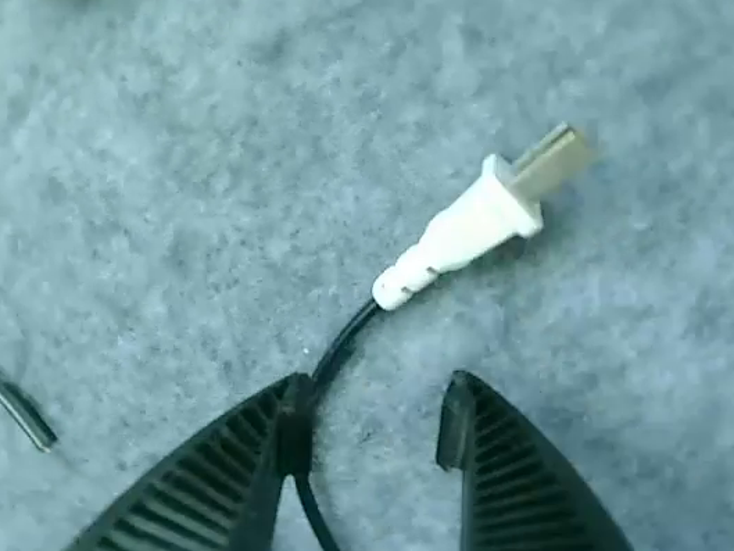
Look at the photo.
**What depth would a depth sensor at the camera report for the white plug near (472, 226) in millimetres? Number only.**
124

**Which one is closer up, the carpet near (106, 157) or the point at (478, 70)?**
point at (478, 70)

**How far is the carpet near (106, 157) located from the white plug near (472, 226) in millimetres? Number only.**
89

**So how far away from us is the point at (357, 160) in this picture in millimetres? Number only.**
136

